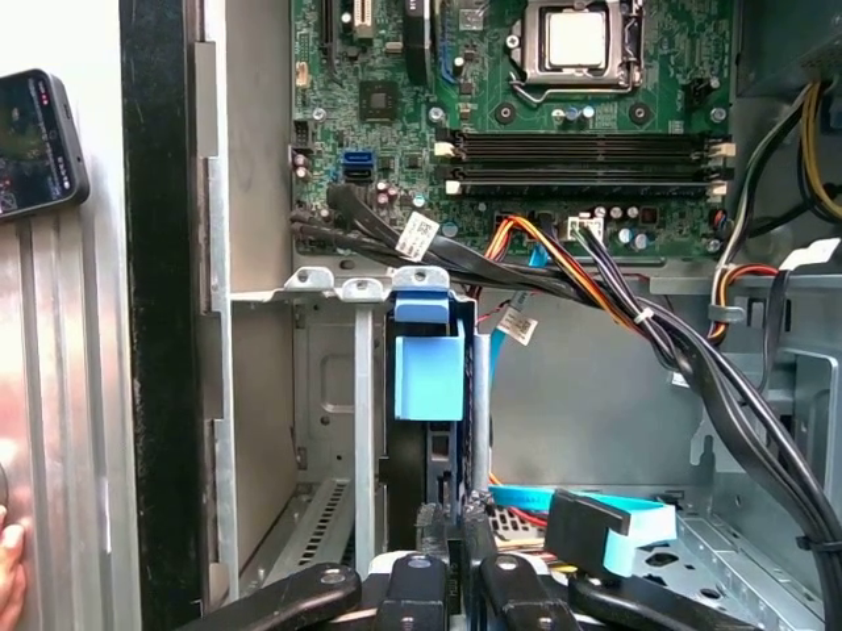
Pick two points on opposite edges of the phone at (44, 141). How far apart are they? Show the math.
Real size: about 7.8 cm
Opposite edges: (44, 71), (44, 208)
Size in pixels = 208 - 71 = 137 px
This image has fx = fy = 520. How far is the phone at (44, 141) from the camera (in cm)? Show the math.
Distance = focal length * real size / size in pixels = 520 * 7.8 / 137 = 29.6 cm
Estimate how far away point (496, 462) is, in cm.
32.5
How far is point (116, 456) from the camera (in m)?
0.329
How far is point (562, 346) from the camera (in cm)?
31.9
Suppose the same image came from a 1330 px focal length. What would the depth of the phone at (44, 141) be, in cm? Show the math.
Distance = focal length * real size / size in pixels = 1330 * 7.8 / 137 = 75.7 cm
